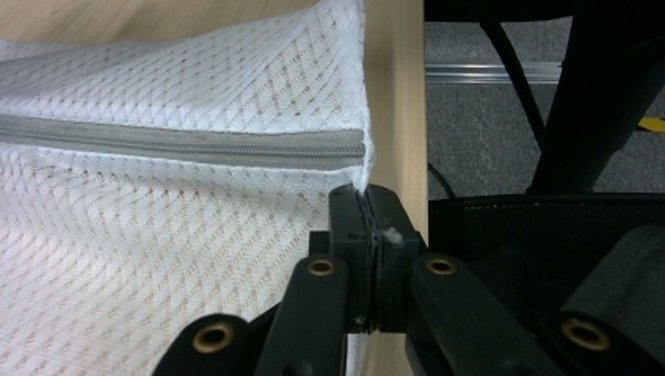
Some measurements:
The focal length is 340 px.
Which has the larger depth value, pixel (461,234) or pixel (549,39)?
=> Pixel (549,39).
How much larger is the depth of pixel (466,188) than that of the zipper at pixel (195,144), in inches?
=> 32.2 inches.
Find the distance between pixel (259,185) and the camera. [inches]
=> 4.9 inches.
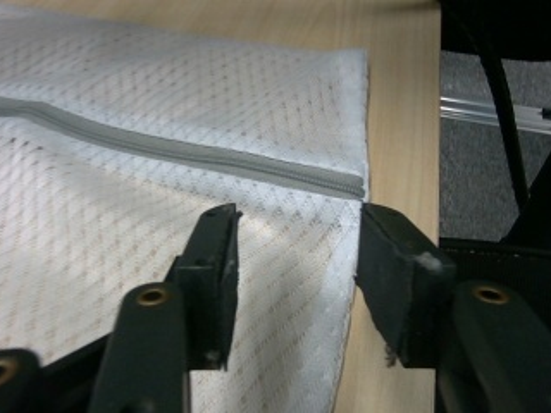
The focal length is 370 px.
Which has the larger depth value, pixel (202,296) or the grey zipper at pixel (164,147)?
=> The grey zipper at pixel (164,147).
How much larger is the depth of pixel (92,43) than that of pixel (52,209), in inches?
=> 2.3 inches.
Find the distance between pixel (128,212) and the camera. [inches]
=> 5.5 inches.
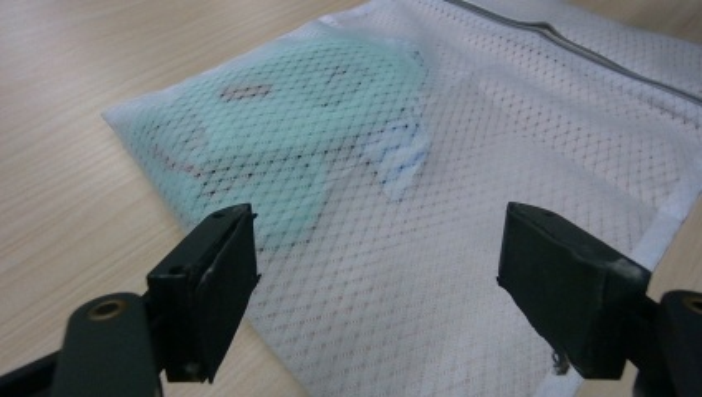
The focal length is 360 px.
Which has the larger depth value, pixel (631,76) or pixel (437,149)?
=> Pixel (631,76).
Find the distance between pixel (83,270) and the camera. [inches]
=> 6.7 inches.
